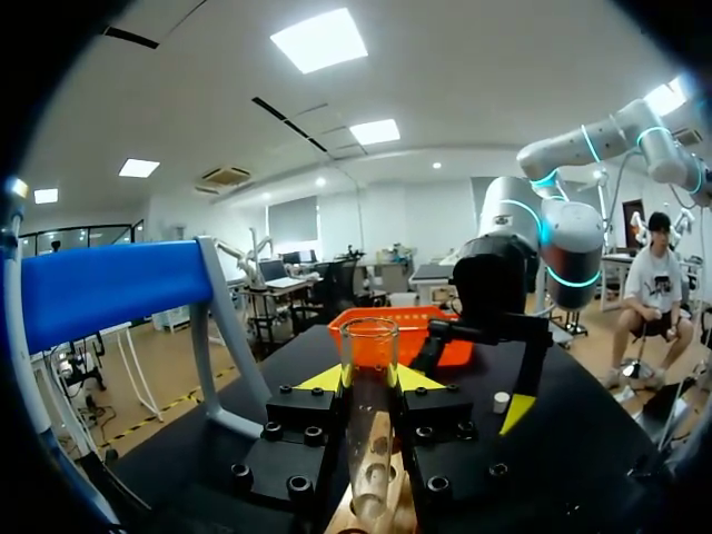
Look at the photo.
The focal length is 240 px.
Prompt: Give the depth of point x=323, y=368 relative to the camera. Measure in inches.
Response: around 18.1 inches

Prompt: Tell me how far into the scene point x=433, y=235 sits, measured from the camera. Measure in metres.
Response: around 4.960 metres

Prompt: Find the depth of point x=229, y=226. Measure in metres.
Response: around 4.812 metres

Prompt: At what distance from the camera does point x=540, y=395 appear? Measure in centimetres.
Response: around 26.4 centimetres

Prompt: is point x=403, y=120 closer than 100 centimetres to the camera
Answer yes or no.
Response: no

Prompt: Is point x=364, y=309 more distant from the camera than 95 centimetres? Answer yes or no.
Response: no

